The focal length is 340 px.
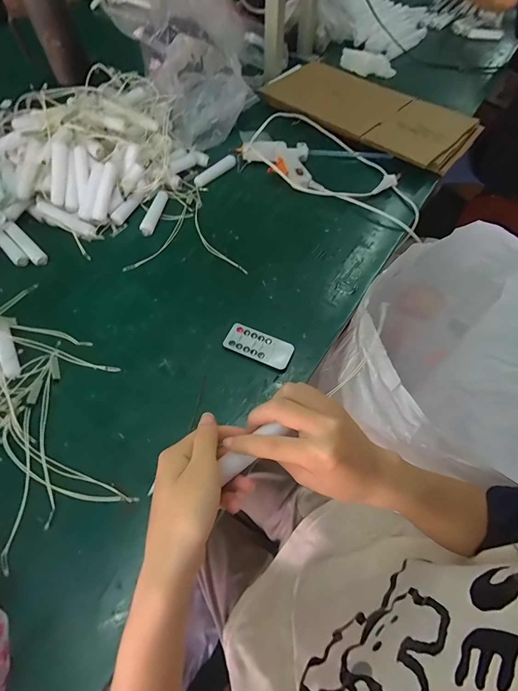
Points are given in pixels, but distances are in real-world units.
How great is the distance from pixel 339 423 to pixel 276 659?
1.314ft

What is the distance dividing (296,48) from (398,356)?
0.840 m

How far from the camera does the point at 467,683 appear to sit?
0.682 feet

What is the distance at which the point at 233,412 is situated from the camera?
0.385 m

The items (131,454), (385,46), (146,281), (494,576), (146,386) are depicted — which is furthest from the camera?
(385,46)

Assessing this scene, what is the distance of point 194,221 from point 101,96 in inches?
10.06

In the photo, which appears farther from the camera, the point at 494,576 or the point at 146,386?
the point at 146,386

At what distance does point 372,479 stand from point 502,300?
44.8cm

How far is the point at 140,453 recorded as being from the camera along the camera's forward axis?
0.361 m

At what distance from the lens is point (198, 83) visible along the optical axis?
0.666 m

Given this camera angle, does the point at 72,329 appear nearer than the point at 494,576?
No

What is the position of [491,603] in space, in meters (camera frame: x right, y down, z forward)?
(0.159, 0.176, 0.233)

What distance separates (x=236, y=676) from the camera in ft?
1.534

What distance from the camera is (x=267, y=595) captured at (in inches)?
20.24

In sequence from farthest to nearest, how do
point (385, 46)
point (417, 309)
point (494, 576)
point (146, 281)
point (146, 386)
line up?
point (385, 46) → point (417, 309) → point (146, 281) → point (146, 386) → point (494, 576)

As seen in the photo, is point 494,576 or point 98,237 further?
point 98,237

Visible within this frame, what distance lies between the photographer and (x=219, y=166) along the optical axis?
60.3 cm

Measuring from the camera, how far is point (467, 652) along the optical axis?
0.729ft

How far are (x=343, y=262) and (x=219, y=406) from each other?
28.3 cm

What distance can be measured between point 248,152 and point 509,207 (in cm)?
109.5

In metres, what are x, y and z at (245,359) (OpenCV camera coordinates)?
(-0.017, 0.018, 0.418)

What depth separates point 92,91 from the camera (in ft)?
1.806

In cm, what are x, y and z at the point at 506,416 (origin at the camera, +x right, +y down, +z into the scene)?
(38.7, 11.1, 53.5)
